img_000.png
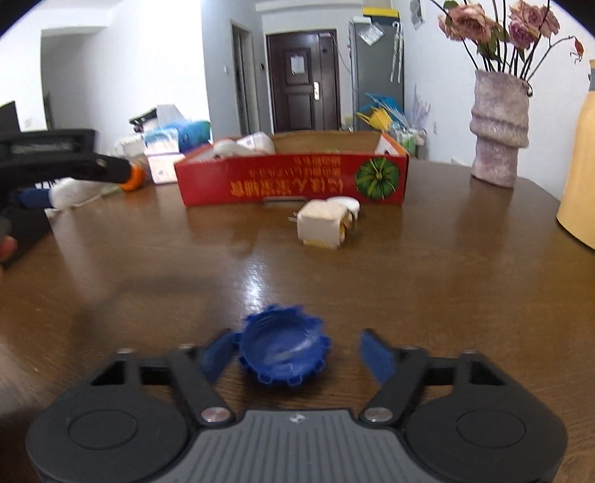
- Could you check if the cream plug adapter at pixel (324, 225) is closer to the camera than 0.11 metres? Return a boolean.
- false
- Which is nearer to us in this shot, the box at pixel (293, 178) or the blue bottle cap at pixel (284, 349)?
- the blue bottle cap
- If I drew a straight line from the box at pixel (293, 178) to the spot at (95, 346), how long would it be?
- 0.30 metres
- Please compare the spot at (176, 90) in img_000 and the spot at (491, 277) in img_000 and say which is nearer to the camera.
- the spot at (491, 277) in img_000
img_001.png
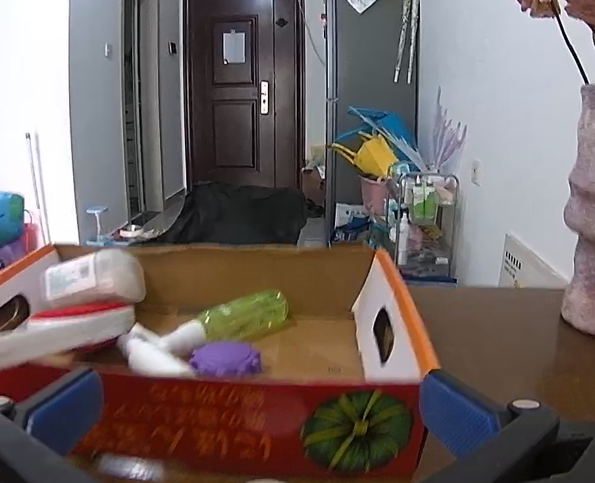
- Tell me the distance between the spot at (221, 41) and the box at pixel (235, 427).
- 4.64 metres
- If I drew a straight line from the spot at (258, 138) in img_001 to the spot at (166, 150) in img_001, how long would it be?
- 0.91 metres
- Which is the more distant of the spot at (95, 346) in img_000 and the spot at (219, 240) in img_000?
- the spot at (219, 240) in img_000
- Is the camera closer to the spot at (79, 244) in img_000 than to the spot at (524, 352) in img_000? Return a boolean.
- false
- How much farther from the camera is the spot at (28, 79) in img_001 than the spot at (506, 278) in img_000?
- 2.19 metres
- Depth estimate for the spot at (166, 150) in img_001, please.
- 4.15 metres
